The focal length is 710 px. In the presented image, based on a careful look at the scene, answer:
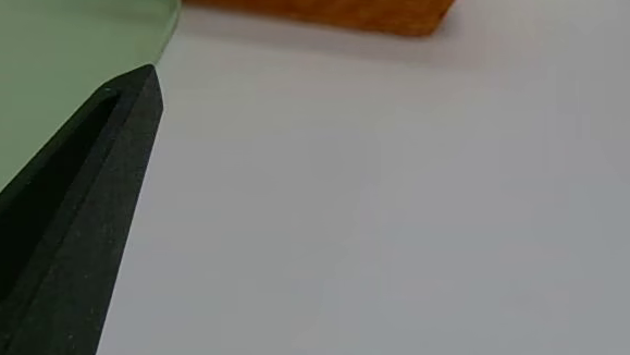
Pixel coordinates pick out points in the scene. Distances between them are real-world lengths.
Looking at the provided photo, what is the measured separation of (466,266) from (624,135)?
0.609 feet

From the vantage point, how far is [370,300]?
0.986 ft

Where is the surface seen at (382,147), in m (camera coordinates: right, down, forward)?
(0.038, -0.017, 0.395)

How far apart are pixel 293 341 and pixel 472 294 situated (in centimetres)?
8.3

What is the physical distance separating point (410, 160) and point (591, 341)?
0.450ft

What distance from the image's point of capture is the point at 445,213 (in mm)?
354

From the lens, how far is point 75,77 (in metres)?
0.41

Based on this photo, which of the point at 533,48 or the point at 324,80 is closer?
the point at 324,80

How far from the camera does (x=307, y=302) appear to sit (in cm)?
29.6

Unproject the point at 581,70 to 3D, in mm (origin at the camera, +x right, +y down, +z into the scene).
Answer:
(198, -79, 508)

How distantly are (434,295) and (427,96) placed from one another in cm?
17.7

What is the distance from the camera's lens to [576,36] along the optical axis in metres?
0.56

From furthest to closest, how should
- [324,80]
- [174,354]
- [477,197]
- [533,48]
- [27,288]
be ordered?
1. [533,48]
2. [324,80]
3. [477,197]
4. [174,354]
5. [27,288]

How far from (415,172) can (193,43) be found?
18.0 cm

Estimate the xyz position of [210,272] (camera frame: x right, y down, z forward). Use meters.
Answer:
(-0.043, 0.039, 0.304)

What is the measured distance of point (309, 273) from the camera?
309mm

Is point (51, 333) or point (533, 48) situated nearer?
point (51, 333)

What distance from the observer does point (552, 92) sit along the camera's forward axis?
47.4 centimetres

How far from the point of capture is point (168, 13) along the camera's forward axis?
0.48 metres

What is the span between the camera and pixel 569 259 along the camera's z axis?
0.34 m

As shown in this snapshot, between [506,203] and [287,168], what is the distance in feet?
0.38

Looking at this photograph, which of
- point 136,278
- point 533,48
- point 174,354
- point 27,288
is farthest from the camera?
point 533,48

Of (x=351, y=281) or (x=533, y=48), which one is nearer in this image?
(x=351, y=281)
